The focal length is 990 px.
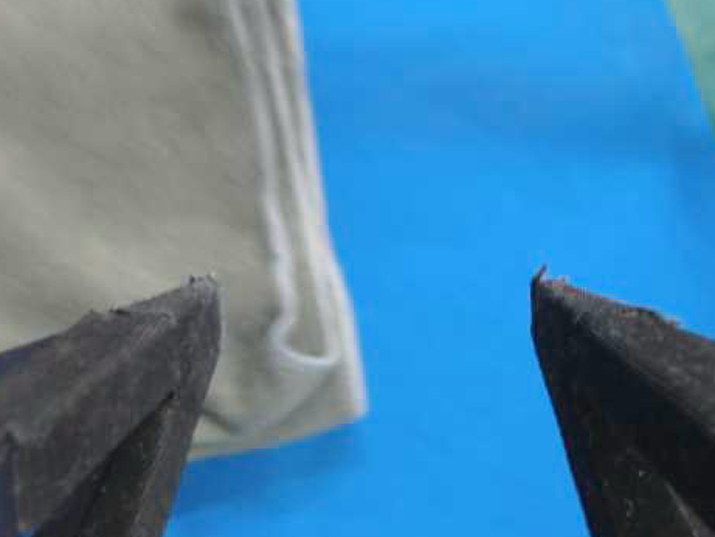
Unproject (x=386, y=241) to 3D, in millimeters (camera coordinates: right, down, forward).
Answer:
(11, -10, 376)

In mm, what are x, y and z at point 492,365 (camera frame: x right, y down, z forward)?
(49, 35, 361)

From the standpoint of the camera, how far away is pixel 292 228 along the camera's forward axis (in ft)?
1.090

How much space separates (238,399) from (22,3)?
0.175 meters

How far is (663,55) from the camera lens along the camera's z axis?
0.430m

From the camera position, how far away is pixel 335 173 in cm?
38.5

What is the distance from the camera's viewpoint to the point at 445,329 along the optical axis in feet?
1.194

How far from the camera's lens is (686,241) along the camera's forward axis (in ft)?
1.292

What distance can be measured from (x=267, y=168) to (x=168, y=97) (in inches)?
1.93

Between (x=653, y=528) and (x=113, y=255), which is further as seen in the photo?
(x=113, y=255)

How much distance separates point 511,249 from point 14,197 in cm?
18.3

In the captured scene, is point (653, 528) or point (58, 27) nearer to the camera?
point (653, 528)

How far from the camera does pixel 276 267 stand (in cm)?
32.5

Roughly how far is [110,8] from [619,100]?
21.1 cm

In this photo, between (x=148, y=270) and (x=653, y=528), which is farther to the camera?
(x=148, y=270)

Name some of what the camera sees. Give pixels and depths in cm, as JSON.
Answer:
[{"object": "towel", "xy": [84, 135], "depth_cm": 35.1}]

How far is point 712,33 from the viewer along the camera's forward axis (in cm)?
42.9

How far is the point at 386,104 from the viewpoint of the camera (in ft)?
1.317
